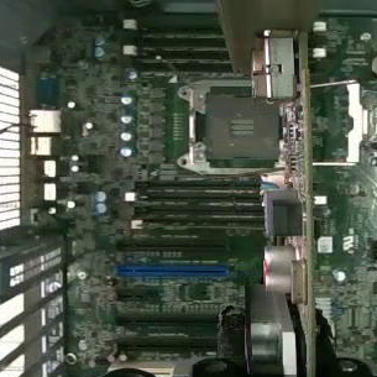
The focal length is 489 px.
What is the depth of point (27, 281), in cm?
32.6
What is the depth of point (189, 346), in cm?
39.6
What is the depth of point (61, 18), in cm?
38.9
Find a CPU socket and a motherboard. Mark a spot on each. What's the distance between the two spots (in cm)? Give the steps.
CPU socket: pixel (230, 121), depth ≈ 39.0 cm
Motherboard: pixel (156, 153), depth ≈ 38.9 cm
Gap in the image plane ≈ 6.4 cm
Depth gap = 39.0 − 38.9 = 0.1 cm
Distance = √(gap in the image plane² + depth gap²) = √(6.4² + 0.1²) = 6.4 cm
